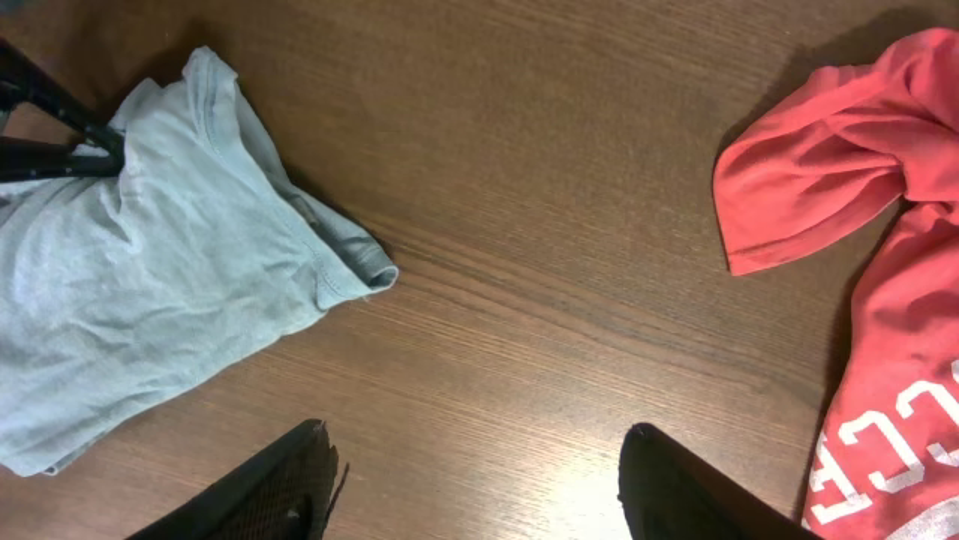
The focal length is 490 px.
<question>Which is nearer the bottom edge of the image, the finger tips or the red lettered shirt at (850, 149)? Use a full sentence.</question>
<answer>The finger tips are nearer the bottom of the image than the red lettered shirt at (850, 149).</answer>
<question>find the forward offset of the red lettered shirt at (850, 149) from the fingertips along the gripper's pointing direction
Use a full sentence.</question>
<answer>Counting only the direction the gripper points, the red lettered shirt at (850, 149) is ahead of the jaw tips by 22.7 cm.</answer>
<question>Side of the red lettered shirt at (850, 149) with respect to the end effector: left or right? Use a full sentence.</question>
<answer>Aligning the TCP with the red lettered shirt at (850, 149) requires a shift to the right.</answer>
